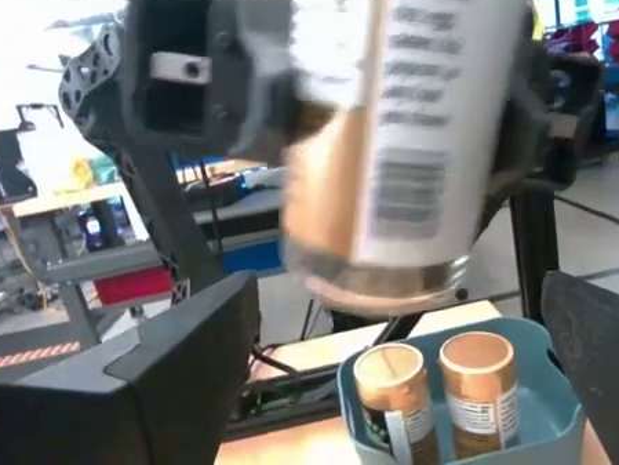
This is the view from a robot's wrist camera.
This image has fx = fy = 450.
(1) does the gripper need to shift left to line up with the blue bin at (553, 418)
Solution: no
(2) If the hand keeps moving straight where it points, how far until the fingertips are level with the blue bin (centimetres)? Roughly is fine.
Solution: 23 cm
(3) Please tell me how far I should go up or down in the end effector's frame to center on the blue bin. In centimetres, please. Roughly is fine.
Solution: 26 cm down
